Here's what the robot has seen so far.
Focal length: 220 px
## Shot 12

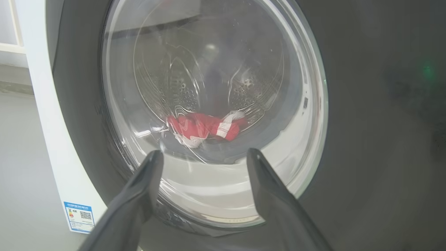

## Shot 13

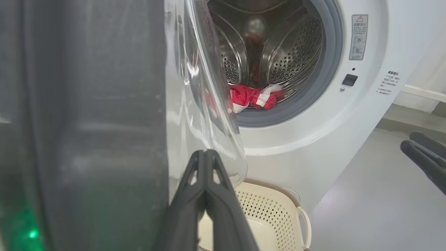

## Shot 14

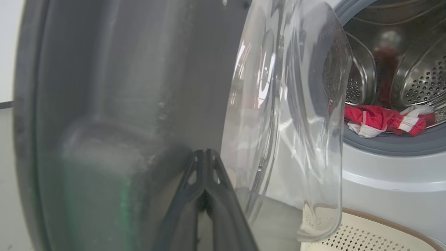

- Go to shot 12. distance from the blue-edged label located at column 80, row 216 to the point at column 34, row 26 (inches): 17
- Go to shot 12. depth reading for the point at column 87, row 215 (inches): 19
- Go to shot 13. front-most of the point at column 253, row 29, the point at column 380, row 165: point at column 253, row 29
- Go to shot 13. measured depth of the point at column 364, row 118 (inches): 19
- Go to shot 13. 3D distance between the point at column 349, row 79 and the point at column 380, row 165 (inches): 29
